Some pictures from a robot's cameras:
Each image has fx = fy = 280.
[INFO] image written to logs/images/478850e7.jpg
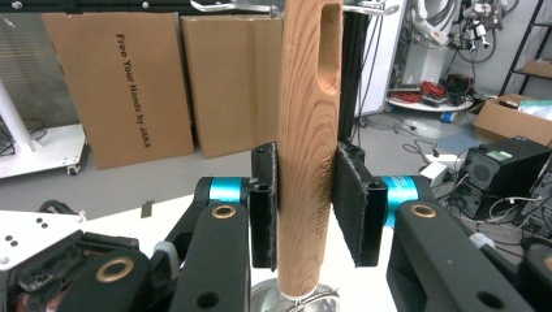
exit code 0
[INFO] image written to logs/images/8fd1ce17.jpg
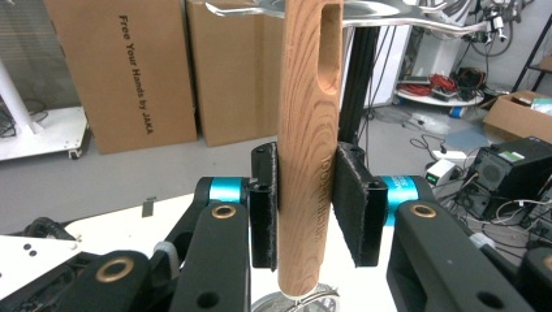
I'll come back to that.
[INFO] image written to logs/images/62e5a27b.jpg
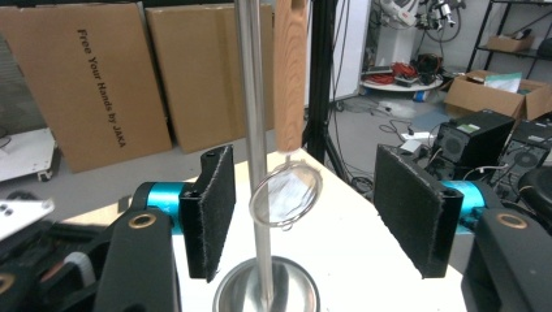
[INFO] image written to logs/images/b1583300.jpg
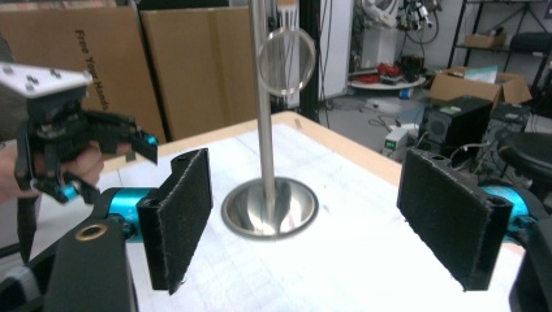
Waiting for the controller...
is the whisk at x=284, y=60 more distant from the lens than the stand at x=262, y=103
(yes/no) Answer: No.
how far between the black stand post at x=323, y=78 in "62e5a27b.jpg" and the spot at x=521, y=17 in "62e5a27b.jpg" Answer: 8.4ft.
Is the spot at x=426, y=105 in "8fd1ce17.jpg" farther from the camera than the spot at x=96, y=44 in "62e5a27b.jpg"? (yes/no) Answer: Yes.
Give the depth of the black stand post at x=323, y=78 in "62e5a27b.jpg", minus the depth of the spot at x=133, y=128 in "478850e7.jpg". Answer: -1.3ft.
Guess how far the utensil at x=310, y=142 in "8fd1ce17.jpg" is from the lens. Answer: 0.3ft.
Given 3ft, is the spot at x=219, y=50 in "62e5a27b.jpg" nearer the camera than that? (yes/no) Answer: No.
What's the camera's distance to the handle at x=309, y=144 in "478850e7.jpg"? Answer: 0.3ft.
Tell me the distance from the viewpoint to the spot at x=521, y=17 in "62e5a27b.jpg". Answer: 8.5ft.
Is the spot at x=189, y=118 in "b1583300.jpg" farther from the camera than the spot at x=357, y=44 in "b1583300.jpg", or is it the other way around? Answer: The spot at x=357, y=44 in "b1583300.jpg".
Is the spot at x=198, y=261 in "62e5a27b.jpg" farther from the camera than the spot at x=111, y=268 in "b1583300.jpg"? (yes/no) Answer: Yes.
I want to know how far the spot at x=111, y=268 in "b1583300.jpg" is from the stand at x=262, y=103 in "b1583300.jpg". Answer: 1.0ft.
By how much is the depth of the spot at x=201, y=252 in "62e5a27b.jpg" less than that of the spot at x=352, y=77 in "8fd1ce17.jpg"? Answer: 4.0ft.
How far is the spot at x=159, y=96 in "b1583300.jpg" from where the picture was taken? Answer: 6.4ft.
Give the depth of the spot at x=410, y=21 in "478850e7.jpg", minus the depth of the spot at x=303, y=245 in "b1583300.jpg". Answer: 6.9ft.
